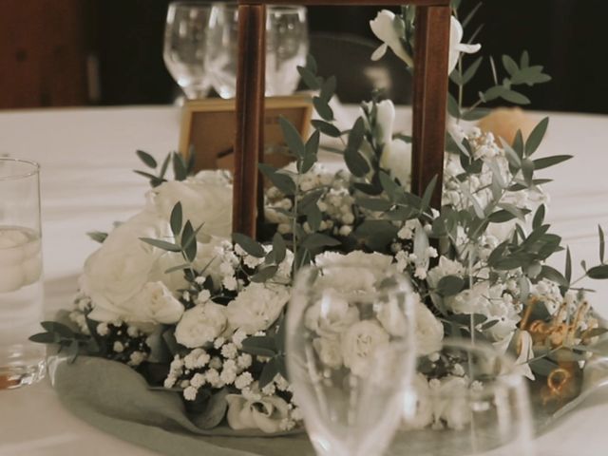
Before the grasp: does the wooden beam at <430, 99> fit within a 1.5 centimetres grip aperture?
No.
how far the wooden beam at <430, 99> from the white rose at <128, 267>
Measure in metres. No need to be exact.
0.29
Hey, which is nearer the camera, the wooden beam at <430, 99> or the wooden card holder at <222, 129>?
wooden beam
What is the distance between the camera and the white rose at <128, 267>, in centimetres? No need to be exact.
136
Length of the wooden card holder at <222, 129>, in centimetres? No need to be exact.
15
